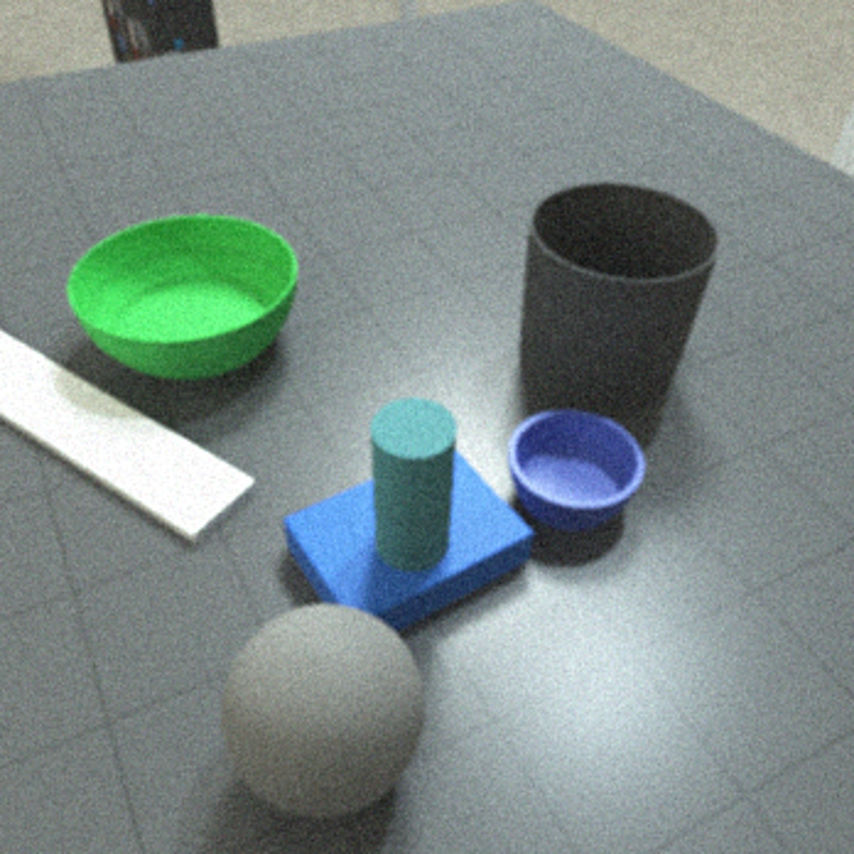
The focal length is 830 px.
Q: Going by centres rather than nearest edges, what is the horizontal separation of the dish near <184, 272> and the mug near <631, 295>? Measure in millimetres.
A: 188
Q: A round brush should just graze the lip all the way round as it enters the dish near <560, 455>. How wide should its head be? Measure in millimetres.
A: 46
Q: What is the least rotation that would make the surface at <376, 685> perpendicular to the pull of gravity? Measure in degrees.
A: 36
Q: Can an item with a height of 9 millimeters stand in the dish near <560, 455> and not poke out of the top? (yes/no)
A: yes
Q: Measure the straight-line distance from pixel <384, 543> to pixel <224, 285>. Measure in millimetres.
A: 198
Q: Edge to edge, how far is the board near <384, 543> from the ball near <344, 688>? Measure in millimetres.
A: 8
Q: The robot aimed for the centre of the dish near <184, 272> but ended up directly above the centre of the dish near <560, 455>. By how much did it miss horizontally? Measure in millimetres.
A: 191
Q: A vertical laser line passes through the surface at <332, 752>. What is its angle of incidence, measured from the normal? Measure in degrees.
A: 51
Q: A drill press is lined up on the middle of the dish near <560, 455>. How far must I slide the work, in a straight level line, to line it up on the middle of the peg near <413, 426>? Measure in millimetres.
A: 72
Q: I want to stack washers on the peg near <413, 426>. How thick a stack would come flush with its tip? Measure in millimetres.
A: 56
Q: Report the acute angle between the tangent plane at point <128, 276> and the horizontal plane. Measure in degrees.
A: 62
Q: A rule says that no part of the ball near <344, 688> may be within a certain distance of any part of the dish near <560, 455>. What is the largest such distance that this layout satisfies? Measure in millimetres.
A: 83
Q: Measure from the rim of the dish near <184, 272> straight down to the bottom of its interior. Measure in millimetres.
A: 30
